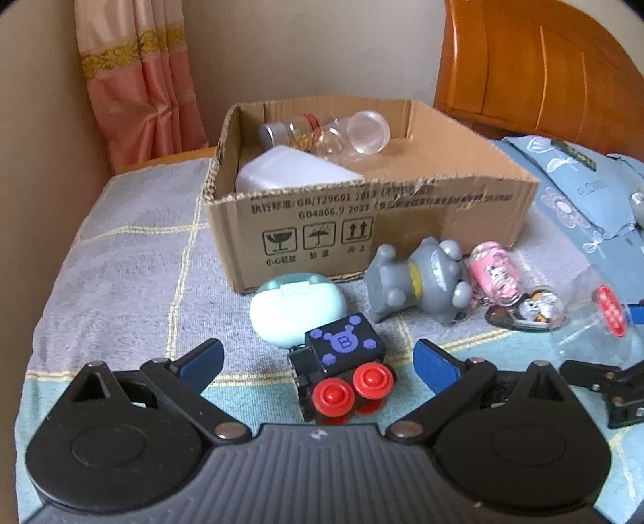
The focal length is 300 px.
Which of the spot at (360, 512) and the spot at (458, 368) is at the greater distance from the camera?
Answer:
The spot at (458, 368).
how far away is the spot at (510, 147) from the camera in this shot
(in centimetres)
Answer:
Approximately 70.1 cm.
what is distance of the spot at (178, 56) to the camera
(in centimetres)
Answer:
Approximately 49.7 cm.
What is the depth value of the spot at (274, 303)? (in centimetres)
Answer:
Approximately 17.7 cm.
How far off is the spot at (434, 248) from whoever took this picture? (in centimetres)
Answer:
Approximately 17.7 cm.
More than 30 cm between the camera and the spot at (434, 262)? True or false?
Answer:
False.
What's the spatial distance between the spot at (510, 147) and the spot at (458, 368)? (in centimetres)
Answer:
Approximately 89.0 cm.
